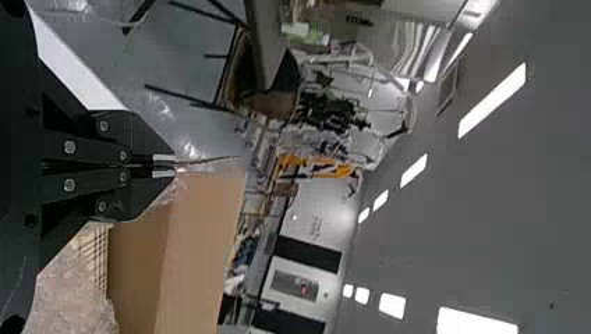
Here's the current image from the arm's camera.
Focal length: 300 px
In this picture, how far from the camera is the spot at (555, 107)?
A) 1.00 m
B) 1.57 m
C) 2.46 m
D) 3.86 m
C) 2.46 m
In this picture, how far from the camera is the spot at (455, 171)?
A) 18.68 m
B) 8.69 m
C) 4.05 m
C) 4.05 m
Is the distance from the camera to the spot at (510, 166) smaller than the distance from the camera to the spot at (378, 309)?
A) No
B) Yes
B) Yes
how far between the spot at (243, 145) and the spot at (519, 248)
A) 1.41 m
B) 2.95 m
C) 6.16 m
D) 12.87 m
B) 2.95 m
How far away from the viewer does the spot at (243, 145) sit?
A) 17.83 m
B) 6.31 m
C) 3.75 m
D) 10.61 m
C) 3.75 m
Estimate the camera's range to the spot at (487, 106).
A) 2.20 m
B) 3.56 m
B) 3.56 m
